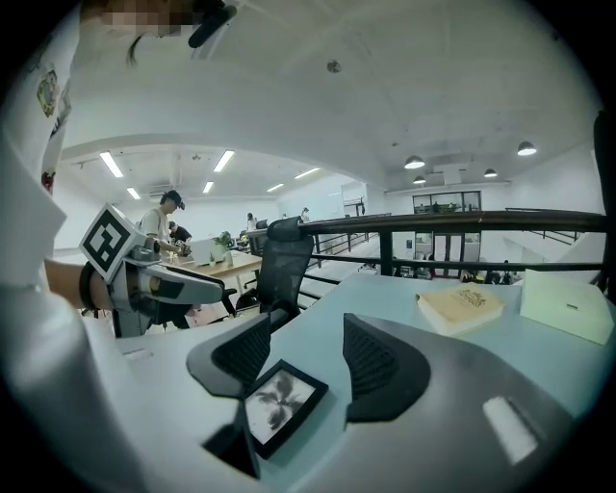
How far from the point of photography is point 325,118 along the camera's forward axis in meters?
2.276

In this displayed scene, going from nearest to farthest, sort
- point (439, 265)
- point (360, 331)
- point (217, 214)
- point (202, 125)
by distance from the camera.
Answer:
point (360, 331) < point (439, 265) < point (202, 125) < point (217, 214)

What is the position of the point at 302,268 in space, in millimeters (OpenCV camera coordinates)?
(-24, 149, 859)

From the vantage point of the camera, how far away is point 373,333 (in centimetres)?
6.1

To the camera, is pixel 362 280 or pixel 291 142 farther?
pixel 291 142

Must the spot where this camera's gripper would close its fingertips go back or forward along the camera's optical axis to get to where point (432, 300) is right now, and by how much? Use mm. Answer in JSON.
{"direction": "forward", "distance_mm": 190}

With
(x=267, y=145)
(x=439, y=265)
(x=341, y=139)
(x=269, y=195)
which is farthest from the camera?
(x=269, y=195)

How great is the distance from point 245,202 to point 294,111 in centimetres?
393.7

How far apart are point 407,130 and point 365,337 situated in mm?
4345

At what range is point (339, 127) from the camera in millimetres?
2553

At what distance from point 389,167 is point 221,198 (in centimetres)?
598.5

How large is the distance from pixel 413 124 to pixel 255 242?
161.10 inches

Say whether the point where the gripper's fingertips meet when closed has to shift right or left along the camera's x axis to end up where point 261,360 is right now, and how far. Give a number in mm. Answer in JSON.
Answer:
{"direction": "left", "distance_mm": 22}

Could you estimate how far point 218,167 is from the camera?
120.98 inches

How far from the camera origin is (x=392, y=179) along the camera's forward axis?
15.900 ft

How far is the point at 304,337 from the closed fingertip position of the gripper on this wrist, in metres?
0.280

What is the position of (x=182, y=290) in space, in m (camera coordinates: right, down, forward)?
(-0.132, 0.050, 0.122)

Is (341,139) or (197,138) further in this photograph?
(341,139)

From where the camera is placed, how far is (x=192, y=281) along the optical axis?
0.135 m

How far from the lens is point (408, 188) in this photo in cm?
472.5

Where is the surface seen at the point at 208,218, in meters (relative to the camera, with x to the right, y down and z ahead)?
(-3.363, -0.861, 4.368)

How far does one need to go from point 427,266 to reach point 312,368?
65.9 cm

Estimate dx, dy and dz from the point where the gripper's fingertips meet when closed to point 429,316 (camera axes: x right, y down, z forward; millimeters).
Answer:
(314, 130, 168)

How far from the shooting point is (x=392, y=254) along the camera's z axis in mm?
671

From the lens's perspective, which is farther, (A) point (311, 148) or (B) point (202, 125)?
(A) point (311, 148)

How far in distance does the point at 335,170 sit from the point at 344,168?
0.736ft

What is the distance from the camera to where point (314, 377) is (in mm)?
199
